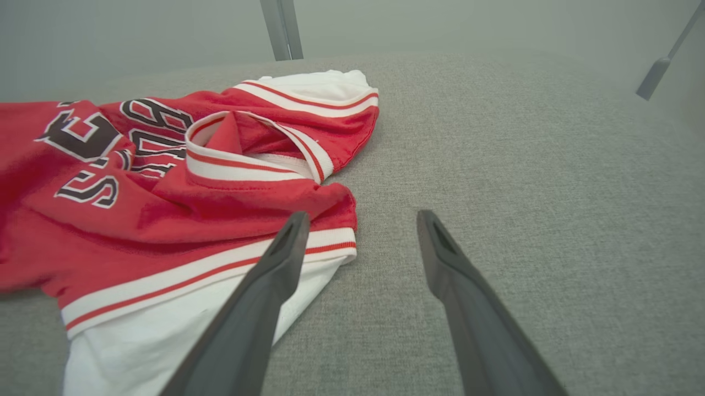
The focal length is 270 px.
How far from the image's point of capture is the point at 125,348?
0.413ft

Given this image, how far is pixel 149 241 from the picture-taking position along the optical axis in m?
0.149

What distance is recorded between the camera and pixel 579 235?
15.9 cm

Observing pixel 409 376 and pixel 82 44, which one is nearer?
pixel 409 376

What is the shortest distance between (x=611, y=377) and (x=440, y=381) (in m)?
0.080

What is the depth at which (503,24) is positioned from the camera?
0.584 meters

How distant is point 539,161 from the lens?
200 mm

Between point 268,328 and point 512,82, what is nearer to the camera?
point 268,328

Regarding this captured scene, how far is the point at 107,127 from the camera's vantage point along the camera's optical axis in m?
0.188

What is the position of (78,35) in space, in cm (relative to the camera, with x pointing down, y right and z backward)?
(-36.2, -61.0, -56.8)

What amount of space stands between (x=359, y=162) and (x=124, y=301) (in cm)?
16.3

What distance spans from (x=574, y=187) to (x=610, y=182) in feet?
0.098

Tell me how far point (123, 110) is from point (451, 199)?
24.2 cm

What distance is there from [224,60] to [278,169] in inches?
24.09

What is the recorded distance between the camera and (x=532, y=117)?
23.9 cm

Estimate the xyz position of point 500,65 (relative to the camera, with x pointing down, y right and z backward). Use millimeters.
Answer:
(-159, 180, -320)

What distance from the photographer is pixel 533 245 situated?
156mm

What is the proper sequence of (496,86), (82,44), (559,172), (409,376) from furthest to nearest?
(82,44) → (496,86) → (559,172) → (409,376)

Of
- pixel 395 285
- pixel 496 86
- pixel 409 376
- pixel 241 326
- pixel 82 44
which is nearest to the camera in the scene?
pixel 241 326

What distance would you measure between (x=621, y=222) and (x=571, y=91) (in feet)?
0.585

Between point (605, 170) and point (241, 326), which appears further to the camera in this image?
point (605, 170)

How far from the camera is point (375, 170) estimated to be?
199 mm

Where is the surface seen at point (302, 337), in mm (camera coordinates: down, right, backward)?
(70, -24, -134)
